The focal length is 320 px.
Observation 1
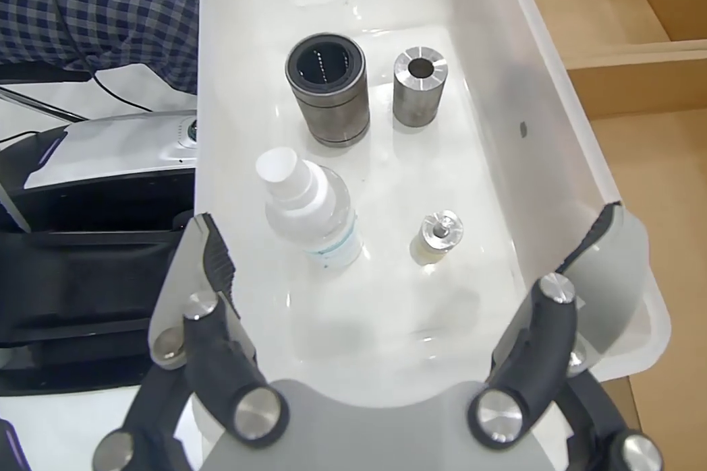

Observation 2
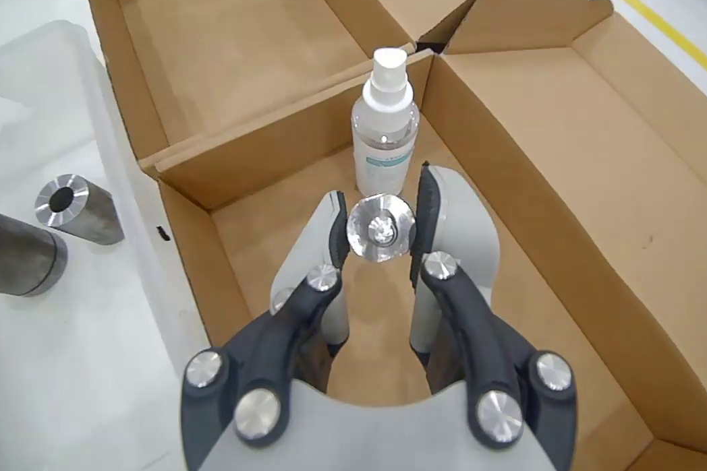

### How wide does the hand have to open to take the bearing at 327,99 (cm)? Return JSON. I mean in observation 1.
{"answer_cm": 4.7}

